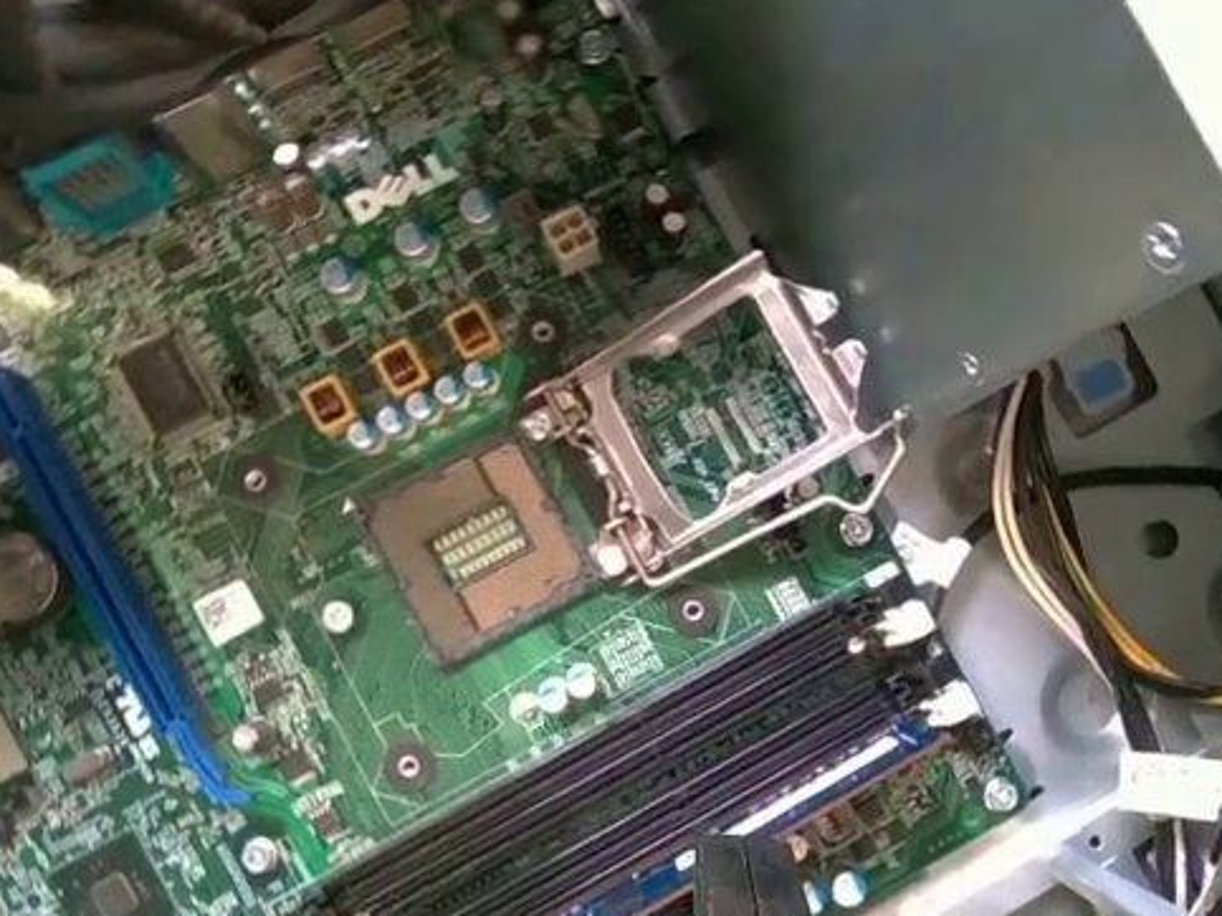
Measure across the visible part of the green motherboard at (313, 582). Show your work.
Real size ~ 16.4 cm
Endpoints: (46, 238), (476, 792)
Size in pixels = sqrt((476 - 46)**2 + (792 - 238)**2) = 701 px
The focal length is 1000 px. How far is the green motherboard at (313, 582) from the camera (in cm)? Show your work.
Distance from the camera = focal length * real size / size in pixels = 1000 * 16.4 / 701 = 23.4 cm
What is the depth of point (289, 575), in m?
0.232
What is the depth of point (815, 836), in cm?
23.0
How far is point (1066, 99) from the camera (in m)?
0.117
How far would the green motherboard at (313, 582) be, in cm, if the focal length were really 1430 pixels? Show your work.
Distance from the camera = focal length * real size / size in pixels = 1430 * 16.4 / 701 = 33.5 cm
